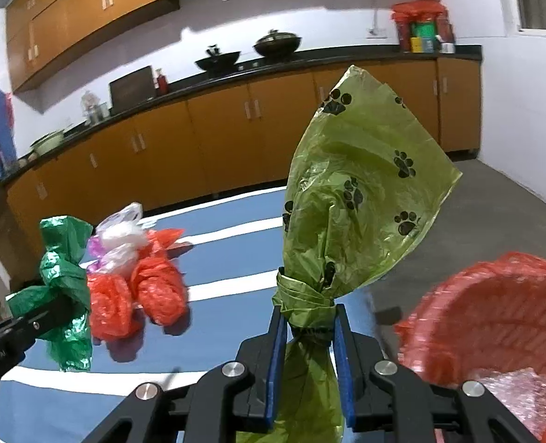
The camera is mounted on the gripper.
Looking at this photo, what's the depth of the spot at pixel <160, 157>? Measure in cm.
Around 170.5 centimeters.
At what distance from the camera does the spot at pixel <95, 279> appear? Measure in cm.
It's 29.7 centimeters away.
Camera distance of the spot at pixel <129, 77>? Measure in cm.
188.9 centimeters.
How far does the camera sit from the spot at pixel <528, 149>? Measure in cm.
Around 113.3 centimeters.
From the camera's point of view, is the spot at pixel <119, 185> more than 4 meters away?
No.
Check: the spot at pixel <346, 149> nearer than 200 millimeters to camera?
Yes.
